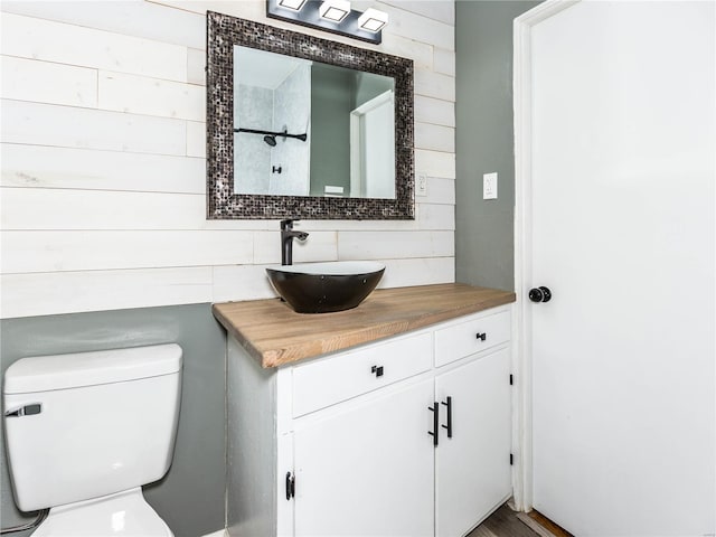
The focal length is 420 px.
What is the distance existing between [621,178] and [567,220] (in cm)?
23

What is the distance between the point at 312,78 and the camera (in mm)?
1654

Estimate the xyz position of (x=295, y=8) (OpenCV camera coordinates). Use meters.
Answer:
(-0.23, -0.97, 1.57)

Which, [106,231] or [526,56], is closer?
[106,231]

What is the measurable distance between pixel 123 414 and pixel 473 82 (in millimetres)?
1891

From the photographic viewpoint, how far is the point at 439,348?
1390 millimetres

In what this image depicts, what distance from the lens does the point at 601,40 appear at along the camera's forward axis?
144 cm

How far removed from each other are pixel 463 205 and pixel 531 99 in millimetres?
529

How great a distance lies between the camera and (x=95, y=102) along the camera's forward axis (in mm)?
1297

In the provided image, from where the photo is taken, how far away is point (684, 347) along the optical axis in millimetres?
1271

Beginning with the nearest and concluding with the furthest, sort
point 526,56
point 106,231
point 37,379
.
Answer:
point 37,379
point 106,231
point 526,56

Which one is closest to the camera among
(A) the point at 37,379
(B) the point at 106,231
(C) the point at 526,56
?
(A) the point at 37,379

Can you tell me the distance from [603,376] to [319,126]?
1.40 meters

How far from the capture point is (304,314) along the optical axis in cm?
132

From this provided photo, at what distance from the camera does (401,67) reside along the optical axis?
1856 millimetres

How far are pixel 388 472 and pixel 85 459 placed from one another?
86 cm

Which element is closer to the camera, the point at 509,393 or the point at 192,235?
the point at 192,235

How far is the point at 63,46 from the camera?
126cm

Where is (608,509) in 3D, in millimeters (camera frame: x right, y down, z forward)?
(879, 848, 1477)

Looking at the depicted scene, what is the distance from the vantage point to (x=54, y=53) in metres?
1.25

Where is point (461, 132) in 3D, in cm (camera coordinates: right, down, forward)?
(49, -65, 200)

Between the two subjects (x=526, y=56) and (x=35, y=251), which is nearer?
(x=35, y=251)

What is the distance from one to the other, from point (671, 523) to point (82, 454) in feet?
5.81
